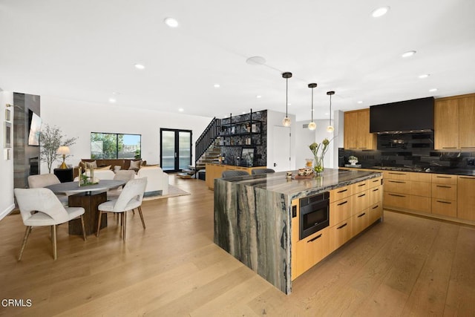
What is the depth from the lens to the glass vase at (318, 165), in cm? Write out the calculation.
Opposite edges: (318, 158), (318, 175)
True size across the view ≈ 29.7 cm
Size in pixels = 175 - 158 = 17 px
Focal length ≈ 210 px
Depth = focal length × true size / size in pixels = 210 × 29.7 / 17 = 366.9 cm
